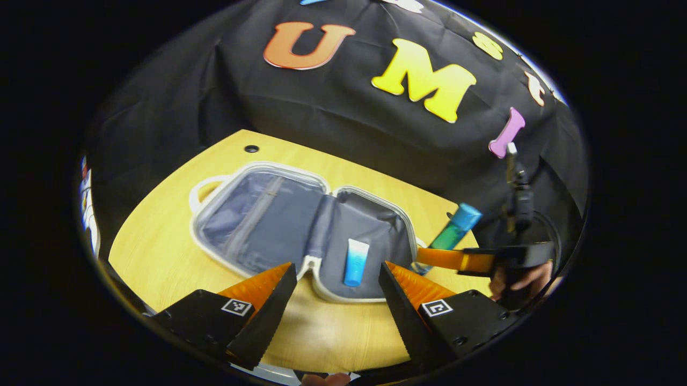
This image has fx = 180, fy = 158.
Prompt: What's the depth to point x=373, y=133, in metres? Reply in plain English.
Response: Roughly 0.558 m.

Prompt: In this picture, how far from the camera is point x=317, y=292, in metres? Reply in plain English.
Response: 0.227 m or so.

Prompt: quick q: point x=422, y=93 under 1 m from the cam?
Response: yes

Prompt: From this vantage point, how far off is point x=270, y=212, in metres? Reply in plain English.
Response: That's 0.304 m.

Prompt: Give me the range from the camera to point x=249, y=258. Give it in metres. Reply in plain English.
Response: It's roughly 0.215 m from the lens.

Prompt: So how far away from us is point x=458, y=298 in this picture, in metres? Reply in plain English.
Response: It's roughly 0.063 m from the lens.

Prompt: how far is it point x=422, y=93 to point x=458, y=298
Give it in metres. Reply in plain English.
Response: Around 0.621 m.

